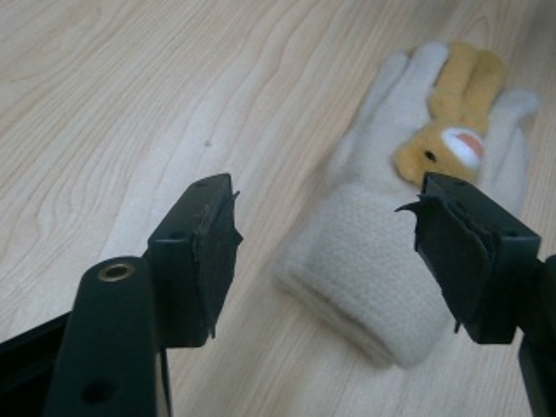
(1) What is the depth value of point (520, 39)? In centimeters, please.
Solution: 27.3 cm from the camera.
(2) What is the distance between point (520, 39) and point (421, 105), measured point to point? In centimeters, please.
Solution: Roughly 15.2 cm.
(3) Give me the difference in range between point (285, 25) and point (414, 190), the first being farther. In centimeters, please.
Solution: About 9.3 cm further away.
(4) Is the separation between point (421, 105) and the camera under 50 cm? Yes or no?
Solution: yes
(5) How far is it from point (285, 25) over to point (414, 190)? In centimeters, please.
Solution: That's roughly 16.2 cm.
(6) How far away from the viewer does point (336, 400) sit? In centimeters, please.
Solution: The depth is 16.8 cm.
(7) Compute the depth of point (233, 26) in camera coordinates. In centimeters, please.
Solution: It's 25.9 cm away.
